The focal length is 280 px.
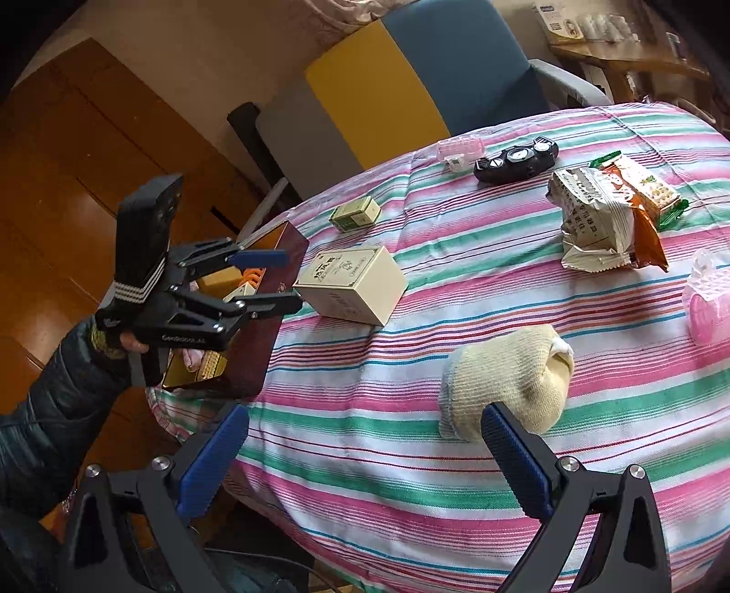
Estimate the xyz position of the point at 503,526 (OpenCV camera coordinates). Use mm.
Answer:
(74, 110, 105)

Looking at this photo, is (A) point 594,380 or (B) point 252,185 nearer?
(A) point 594,380

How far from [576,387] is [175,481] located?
0.617 ft

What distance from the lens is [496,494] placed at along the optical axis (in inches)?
4.67

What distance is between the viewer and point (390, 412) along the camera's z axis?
0.625 ft

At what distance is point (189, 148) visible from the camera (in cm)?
117.0

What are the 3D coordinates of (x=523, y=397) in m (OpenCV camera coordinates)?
(0.073, 0.036, 0.111)

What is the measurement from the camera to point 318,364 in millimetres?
267

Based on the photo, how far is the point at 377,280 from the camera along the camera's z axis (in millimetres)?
229

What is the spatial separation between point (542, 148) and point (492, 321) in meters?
0.215

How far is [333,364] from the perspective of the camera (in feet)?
0.837

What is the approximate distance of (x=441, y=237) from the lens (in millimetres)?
270

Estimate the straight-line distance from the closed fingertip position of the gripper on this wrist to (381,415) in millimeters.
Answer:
72

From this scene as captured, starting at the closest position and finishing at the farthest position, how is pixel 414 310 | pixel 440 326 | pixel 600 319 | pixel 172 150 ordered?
pixel 600 319 → pixel 440 326 → pixel 414 310 → pixel 172 150

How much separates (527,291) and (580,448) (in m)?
0.116

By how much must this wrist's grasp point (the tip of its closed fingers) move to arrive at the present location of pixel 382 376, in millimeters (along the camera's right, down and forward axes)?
(13, 6, 83)

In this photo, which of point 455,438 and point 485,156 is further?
point 485,156

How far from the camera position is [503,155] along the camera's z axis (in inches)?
9.76

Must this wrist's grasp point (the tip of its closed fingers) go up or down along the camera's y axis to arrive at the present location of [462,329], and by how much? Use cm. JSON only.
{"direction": "up", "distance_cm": 3.0}

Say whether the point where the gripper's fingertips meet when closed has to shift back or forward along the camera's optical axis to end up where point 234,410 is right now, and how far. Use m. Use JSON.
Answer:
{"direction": "back", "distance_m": 0.032}

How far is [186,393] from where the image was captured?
0.438 m

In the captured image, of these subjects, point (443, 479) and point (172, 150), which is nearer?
point (443, 479)

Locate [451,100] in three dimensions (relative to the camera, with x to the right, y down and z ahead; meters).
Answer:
(0.276, -0.703, 0.661)

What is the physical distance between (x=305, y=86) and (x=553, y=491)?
1216 millimetres

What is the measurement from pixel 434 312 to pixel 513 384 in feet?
0.367

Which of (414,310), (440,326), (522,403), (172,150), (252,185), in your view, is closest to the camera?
(522,403)

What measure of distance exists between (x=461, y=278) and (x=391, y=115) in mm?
869
